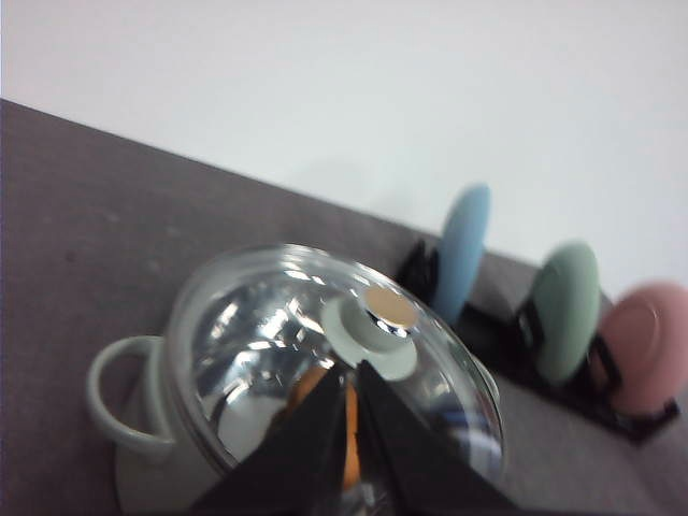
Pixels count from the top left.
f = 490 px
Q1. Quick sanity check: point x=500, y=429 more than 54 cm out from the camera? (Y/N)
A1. N

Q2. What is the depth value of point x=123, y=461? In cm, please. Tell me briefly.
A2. The range from the camera to point x=123, y=461 is 30.7 cm.

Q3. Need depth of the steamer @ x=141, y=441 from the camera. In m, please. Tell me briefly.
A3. The steamer @ x=141, y=441 sits 0.245 m from the camera.

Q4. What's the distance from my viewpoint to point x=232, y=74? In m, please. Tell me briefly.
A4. The camera sees point x=232, y=74 at a depth of 0.695 m.

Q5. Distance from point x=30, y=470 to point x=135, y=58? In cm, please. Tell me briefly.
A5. The distance from point x=135, y=58 to point x=30, y=470 is 52.6 cm.

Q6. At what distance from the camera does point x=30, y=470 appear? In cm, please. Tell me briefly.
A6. The distance from the camera to point x=30, y=470 is 32.5 cm.

